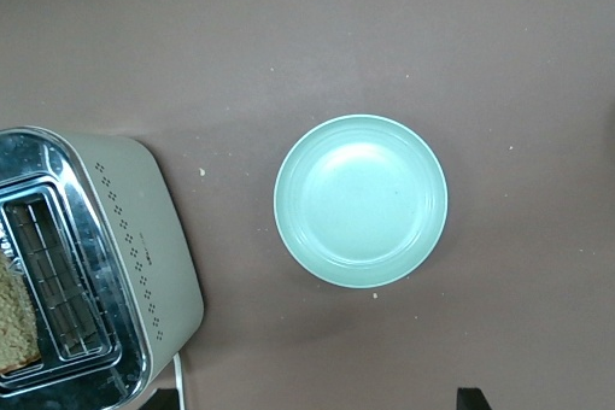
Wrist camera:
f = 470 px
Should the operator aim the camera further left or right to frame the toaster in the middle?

Left.

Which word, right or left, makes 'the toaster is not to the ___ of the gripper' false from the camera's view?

Left.

